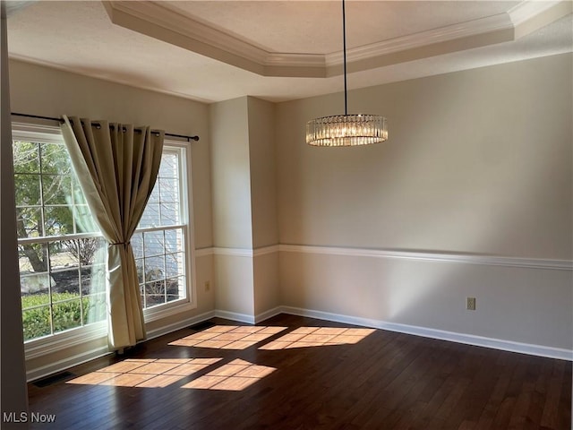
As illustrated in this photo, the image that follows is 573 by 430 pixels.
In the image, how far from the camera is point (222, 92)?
14.4 feet

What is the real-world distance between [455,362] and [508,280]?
0.87 metres

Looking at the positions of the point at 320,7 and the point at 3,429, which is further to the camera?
the point at 320,7

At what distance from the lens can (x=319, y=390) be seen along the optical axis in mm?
3039

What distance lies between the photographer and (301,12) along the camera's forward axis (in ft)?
9.57

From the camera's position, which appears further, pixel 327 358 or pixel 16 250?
pixel 327 358

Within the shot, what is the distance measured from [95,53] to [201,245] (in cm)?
234

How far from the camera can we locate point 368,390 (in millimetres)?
3020

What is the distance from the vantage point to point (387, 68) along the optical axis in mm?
3695

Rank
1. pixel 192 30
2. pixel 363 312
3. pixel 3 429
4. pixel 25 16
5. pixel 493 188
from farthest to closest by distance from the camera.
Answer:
pixel 363 312 > pixel 493 188 > pixel 192 30 > pixel 25 16 > pixel 3 429

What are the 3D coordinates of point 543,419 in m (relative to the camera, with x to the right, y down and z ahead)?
(1.59, 1.27, 2.57)

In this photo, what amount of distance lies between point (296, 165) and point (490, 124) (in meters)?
2.05

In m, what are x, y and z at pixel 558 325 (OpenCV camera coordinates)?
(2.24, 0.91, 3.43)

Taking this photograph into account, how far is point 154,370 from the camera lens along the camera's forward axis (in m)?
3.43

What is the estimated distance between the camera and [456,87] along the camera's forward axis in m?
3.83

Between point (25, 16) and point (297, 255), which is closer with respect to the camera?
point (25, 16)

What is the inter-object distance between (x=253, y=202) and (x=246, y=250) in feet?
1.80

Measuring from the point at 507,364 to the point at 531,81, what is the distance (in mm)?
2347

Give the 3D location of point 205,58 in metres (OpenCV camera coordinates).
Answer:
(-0.65, -1.25, 3.33)

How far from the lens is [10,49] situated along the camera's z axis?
2.99 meters

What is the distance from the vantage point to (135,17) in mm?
2734

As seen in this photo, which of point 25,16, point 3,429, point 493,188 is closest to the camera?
point 3,429

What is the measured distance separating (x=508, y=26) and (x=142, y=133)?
3.21 meters
